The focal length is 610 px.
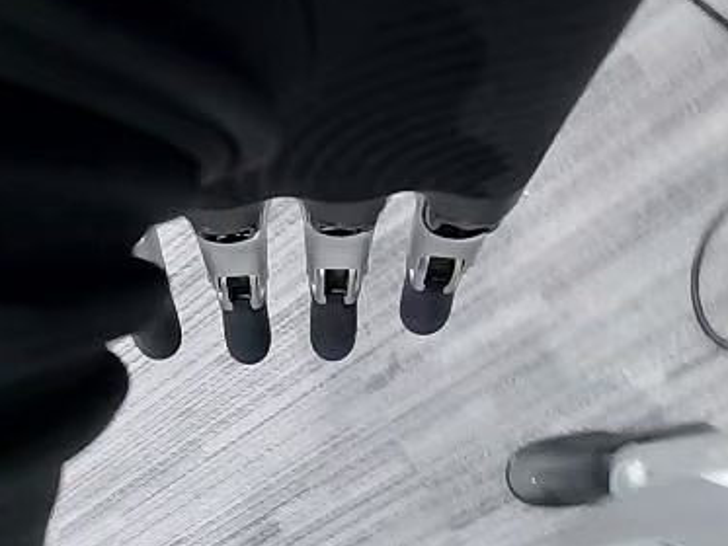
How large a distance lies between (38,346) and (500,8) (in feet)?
0.186

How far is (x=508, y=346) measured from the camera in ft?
2.034

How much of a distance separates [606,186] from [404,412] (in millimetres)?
286

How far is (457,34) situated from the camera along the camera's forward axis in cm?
7.0

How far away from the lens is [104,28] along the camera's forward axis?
0.053 metres

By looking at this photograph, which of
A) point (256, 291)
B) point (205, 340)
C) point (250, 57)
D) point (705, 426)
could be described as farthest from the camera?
point (205, 340)

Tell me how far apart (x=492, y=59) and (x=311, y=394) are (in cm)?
62.9

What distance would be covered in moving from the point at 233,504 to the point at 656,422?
0.466 m

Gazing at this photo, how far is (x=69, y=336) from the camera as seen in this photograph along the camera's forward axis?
59 millimetres

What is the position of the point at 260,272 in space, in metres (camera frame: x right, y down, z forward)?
(-0.027, 0.000, 0.160)

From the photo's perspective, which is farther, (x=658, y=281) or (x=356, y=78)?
(x=658, y=281)

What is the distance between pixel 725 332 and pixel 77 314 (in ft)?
2.062

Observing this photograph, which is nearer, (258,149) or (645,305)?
(258,149)

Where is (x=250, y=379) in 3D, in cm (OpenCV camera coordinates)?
(-13.2, 12.4, 70.1)

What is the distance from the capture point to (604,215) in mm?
605

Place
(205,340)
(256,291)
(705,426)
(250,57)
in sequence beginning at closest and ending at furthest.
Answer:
(250,57), (256,291), (705,426), (205,340)

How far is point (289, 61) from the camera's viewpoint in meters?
0.068

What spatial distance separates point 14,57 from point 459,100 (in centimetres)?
5.0

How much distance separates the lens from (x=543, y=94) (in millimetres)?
84

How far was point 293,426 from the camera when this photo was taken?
68.6 centimetres

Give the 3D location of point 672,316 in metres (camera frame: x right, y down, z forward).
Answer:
(0.275, 0.043, 0.590)

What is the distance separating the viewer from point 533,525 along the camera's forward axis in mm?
612

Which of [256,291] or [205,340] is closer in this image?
[256,291]
